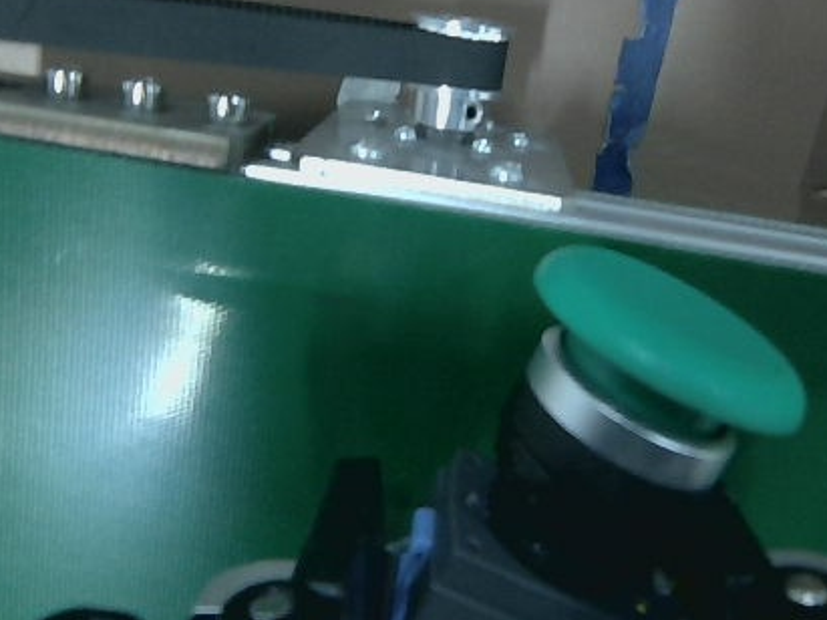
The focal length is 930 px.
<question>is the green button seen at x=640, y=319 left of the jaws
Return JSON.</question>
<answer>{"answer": false}</answer>
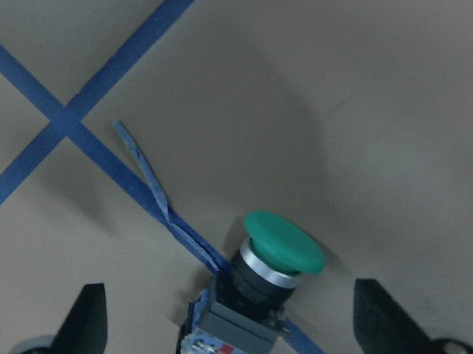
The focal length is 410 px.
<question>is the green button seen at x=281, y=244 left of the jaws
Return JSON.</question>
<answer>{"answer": false}</answer>
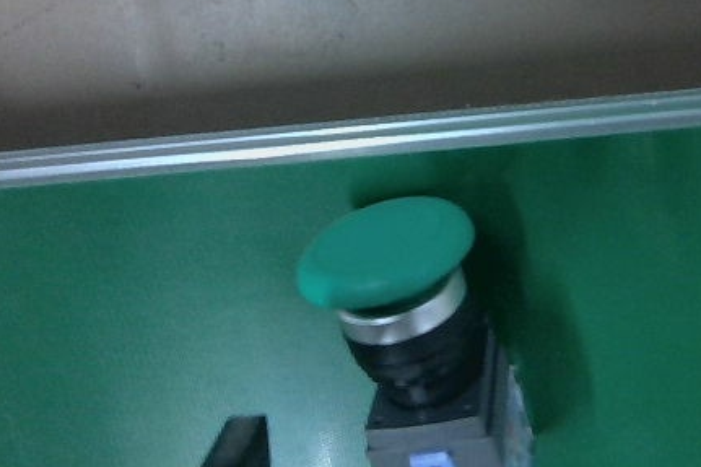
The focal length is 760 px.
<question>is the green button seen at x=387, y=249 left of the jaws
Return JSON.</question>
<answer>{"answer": true}</answer>
